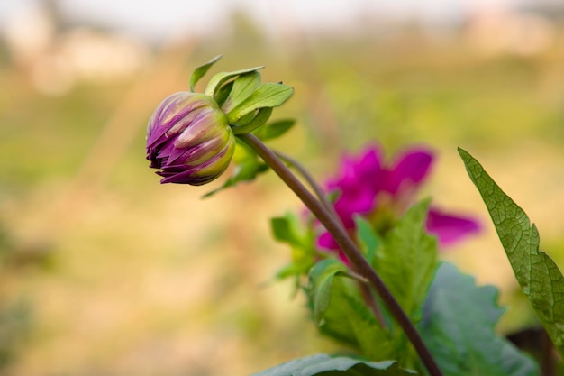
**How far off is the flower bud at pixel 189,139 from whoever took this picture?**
0.265 m, roughly.

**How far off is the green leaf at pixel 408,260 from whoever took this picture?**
0.317 m, roughly.

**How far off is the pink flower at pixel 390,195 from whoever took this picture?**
0.427 m, roughly.

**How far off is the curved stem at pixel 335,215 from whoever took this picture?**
0.307 m, roughly.

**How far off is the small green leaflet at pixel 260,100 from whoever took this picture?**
0.272 m, roughly.

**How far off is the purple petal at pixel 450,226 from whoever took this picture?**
0.428 m, roughly.

